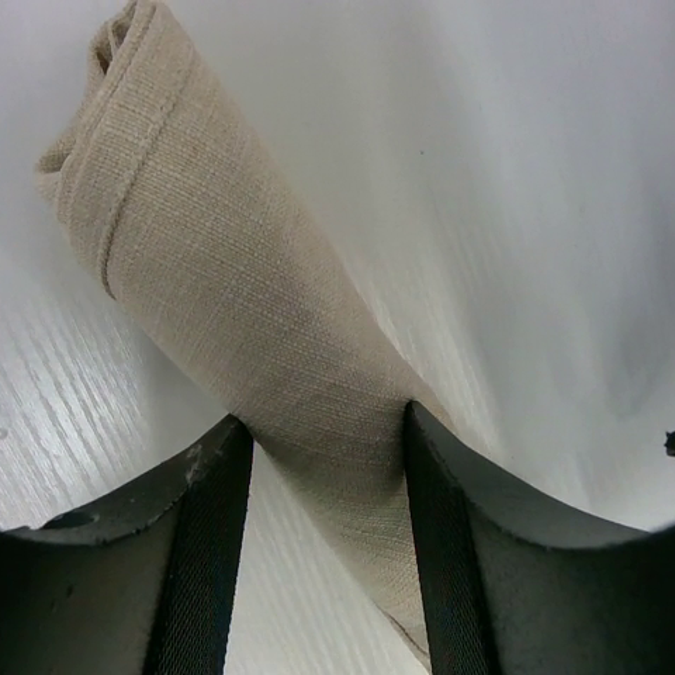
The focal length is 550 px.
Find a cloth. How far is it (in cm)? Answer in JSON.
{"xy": [176, 210], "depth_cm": 11.6}
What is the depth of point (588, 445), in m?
0.197
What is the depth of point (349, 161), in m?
0.158
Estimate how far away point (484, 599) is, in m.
0.066
